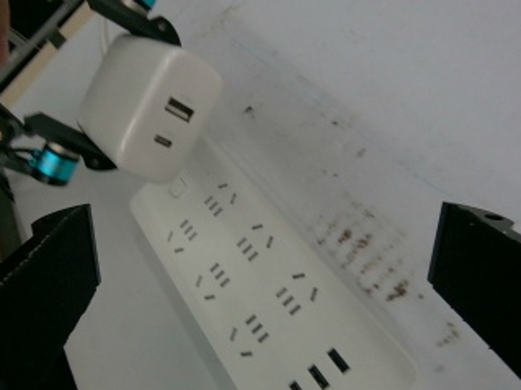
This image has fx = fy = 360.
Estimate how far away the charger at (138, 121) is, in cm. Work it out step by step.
Real span ~ 4.6 cm
Edge pixels: (116, 165), (178, 46)
Apparent span = sqrt((178 - 116)**2 + (165 - 46)**2) = 134 px
Depth = focal length * real span / apparent span = 360 * 4.6 / 134 = 12.4 cm
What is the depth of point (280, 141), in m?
0.280
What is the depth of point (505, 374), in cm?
17.9
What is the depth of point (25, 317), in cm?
6.6
